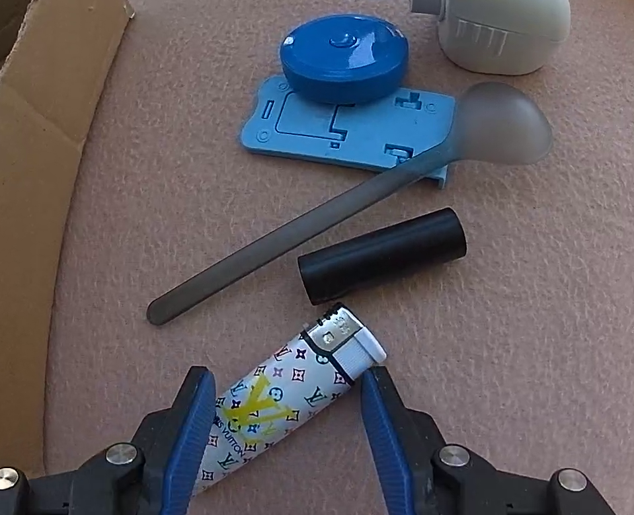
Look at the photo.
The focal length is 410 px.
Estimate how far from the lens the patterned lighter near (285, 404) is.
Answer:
4.6 in
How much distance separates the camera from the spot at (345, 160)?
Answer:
5.5 in
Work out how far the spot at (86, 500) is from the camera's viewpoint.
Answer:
2.2 in
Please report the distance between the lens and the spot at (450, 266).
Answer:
5.2 in
